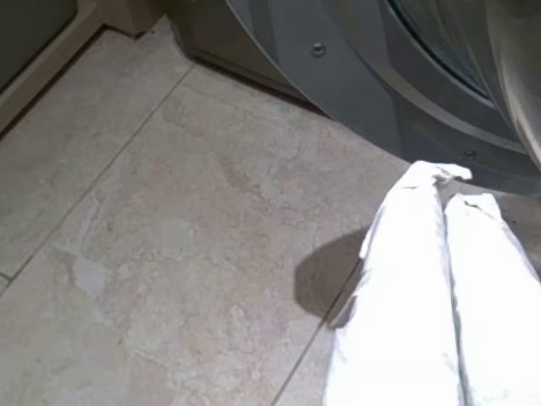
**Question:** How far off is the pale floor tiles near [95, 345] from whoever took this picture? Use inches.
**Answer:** around 33.9 in

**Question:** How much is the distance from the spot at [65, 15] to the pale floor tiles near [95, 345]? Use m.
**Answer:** around 0.470 m

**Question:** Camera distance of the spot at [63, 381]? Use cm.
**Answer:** around 84.1 cm

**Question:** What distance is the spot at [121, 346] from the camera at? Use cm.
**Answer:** around 85.3 cm

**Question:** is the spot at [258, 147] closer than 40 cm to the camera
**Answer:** no

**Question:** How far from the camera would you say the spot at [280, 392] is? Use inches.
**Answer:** around 31.1 in

